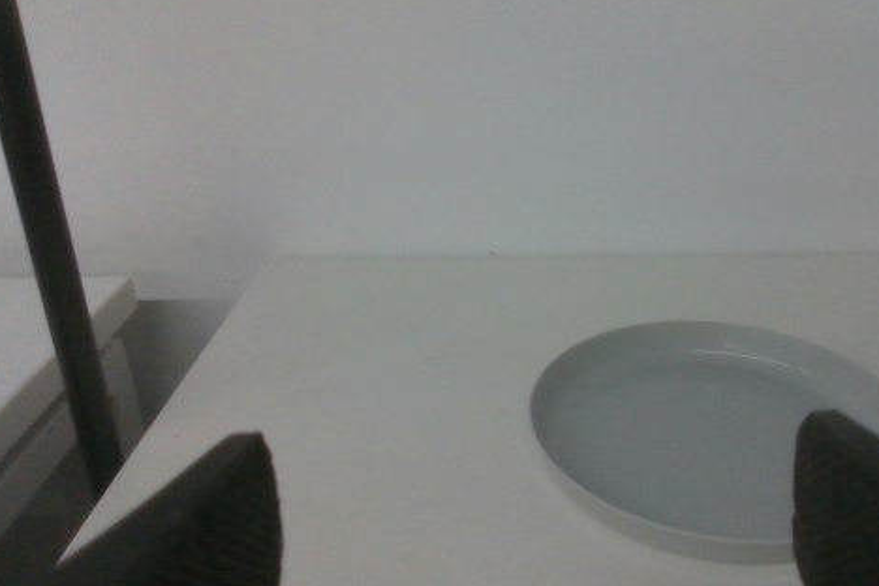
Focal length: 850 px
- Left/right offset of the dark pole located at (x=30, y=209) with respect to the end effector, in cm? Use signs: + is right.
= -22.5
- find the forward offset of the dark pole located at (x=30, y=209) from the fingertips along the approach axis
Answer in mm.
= 276
